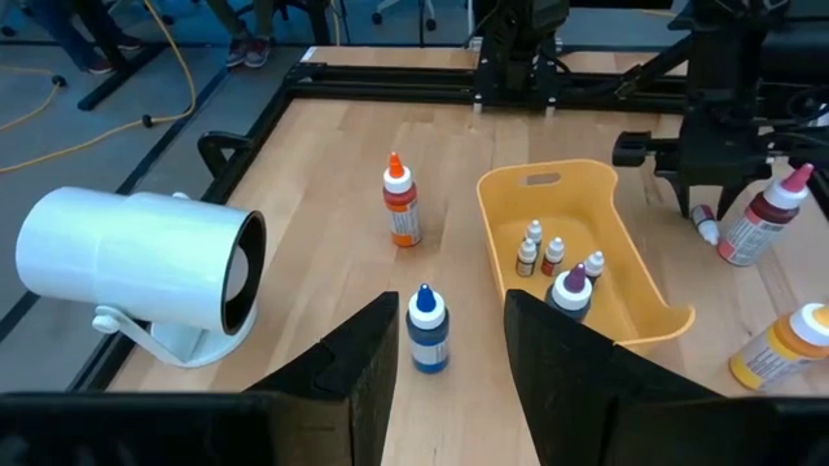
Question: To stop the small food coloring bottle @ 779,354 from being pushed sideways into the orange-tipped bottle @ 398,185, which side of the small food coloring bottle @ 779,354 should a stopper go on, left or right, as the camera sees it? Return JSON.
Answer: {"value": "left"}

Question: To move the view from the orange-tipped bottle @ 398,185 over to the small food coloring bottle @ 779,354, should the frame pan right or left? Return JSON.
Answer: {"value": "right"}

